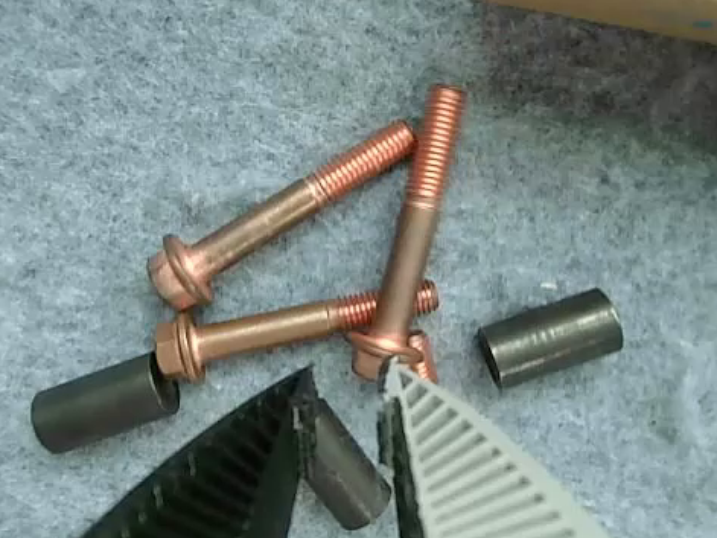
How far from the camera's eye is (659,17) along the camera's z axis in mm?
152

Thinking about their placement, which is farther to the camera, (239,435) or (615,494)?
(615,494)

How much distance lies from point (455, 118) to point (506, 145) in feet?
0.057

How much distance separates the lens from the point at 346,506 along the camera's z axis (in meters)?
0.187

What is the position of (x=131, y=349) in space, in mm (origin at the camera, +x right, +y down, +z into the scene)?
(-62, 22, 187)

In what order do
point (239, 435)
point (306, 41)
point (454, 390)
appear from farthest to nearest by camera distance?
point (454, 390), point (306, 41), point (239, 435)

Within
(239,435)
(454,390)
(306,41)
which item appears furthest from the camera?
(454,390)

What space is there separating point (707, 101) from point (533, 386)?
3.45 inches

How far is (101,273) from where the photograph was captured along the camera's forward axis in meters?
0.182

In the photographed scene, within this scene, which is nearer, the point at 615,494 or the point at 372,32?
the point at 372,32

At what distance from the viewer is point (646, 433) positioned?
20.1 cm

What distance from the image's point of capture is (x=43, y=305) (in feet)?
0.601

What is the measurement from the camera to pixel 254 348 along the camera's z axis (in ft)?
0.593

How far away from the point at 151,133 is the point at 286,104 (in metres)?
0.035

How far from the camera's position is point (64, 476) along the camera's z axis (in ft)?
0.641

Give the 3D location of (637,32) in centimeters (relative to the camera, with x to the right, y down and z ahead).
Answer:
(7.0, -5.9, 17.5)

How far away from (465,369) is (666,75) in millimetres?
92

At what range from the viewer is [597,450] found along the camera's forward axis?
0.201 metres

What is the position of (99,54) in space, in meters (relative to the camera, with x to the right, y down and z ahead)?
(-0.064, -0.053, 0.170)

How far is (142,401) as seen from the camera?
17.4 centimetres

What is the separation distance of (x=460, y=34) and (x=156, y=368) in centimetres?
11.5

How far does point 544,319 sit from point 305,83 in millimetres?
86
